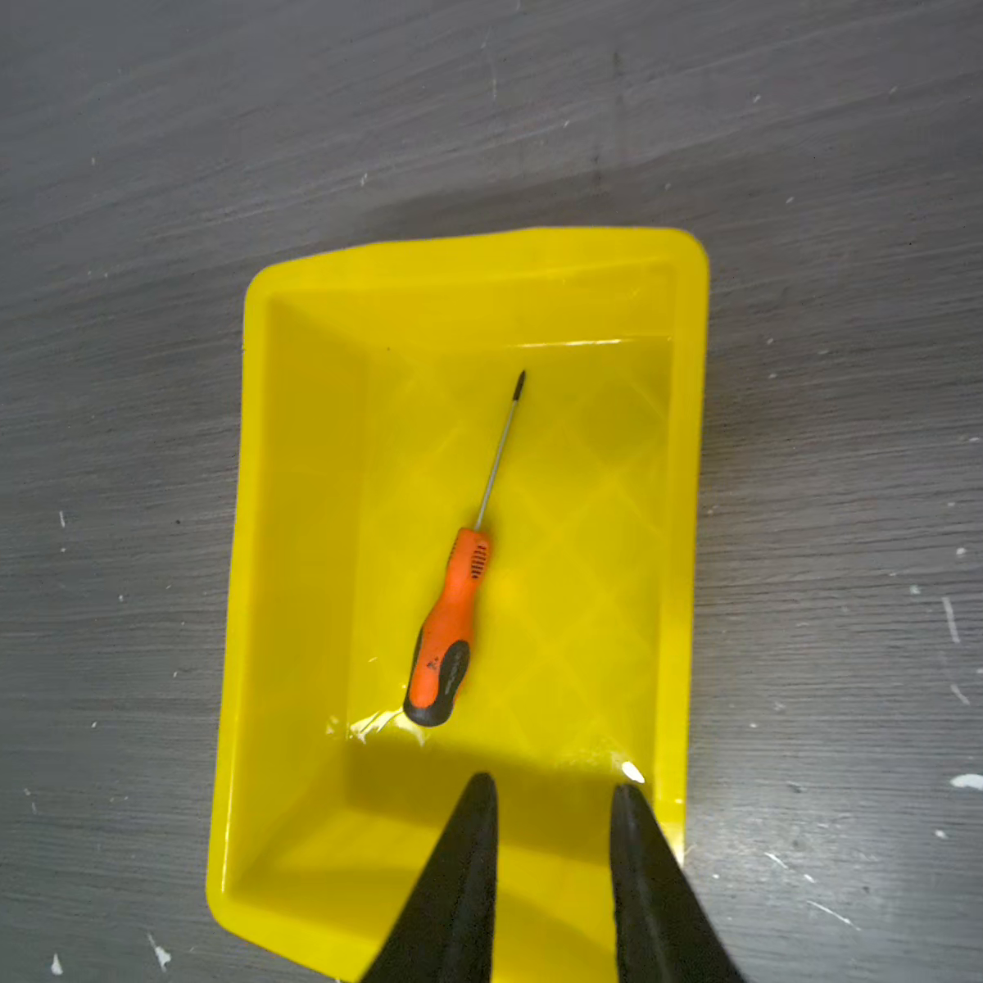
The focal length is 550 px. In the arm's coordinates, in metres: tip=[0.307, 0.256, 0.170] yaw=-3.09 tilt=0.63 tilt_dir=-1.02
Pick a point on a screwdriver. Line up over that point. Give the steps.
Screwdriver: at (444, 646)
Spot straight below the gripper: (669, 643)
Gap right in the picture ≈ -0.097 m
Gap up in the picture ≈ -0.002 m
Picture right, in the arm's axes = (cos(yaw), sin(yaw)) = (cos(-3.09), sin(-3.09)) = (-0.999, -0.052)
Picture up, in the arm's axes = (-sin(yaw), cos(yaw)) = (0.052, -0.999)
Move = gap right × picture right + gap up × picture up = -0.097 × (-0.999, -0.052) + (-0.002) × (0.052, -0.999) = (0.097, 0.007) m
Target = tip + move = (0.307, 0.256) + (0.097, 0.007) = (0.404, 0.263) m
Length of the move = √(0.097² + 0.007²) = 0.097 m
Already lined up (within 0.02 m)? 0.097 ≥ 0.02, so no
